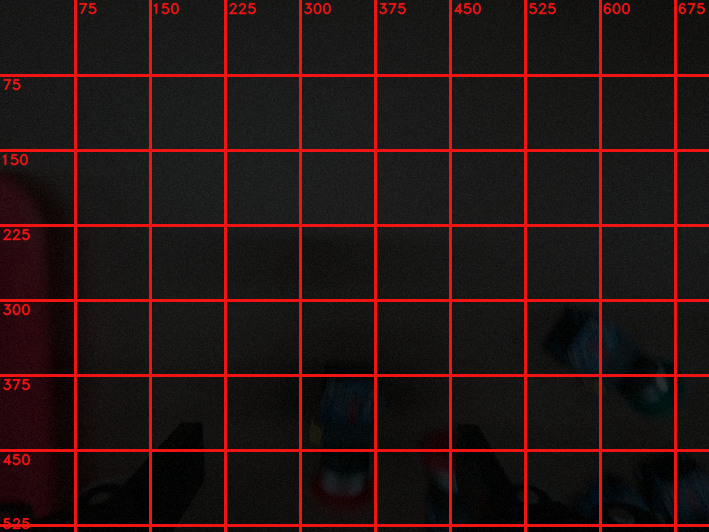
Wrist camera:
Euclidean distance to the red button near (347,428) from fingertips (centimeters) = 8.0
